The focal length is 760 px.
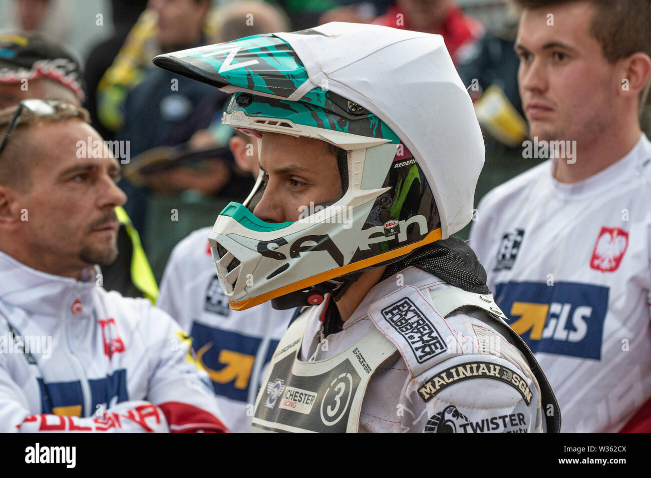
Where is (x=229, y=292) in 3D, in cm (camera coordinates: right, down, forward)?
(-27, 15, 215)

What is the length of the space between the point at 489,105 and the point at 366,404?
426cm

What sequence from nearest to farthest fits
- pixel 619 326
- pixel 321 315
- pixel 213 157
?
pixel 321 315 → pixel 619 326 → pixel 213 157

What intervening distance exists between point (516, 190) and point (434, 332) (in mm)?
2354

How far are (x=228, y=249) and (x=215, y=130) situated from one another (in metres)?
3.88

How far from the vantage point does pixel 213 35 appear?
691 centimetres

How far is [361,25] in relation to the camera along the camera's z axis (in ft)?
7.18

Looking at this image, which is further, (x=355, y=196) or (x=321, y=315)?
(x=321, y=315)

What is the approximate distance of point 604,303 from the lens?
3.41 meters

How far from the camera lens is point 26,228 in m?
3.30

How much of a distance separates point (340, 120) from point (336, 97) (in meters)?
0.06

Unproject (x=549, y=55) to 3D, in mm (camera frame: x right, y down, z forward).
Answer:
(1104, -905, 3744)

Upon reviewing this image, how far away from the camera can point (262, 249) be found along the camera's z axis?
2.05 m

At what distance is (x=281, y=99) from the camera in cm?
203

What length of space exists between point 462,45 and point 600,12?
9.00 ft

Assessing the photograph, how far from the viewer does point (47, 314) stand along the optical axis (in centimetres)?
316

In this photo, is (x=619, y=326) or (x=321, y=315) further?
(x=619, y=326)

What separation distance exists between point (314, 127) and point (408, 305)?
550 mm

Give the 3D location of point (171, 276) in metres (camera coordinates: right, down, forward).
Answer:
(-0.94, 0.23, 4.62)

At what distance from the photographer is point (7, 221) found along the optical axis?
10.9 feet

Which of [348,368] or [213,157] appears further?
[213,157]

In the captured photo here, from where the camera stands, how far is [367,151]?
6.66 ft

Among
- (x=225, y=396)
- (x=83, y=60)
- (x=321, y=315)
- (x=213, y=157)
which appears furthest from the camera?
(x=83, y=60)
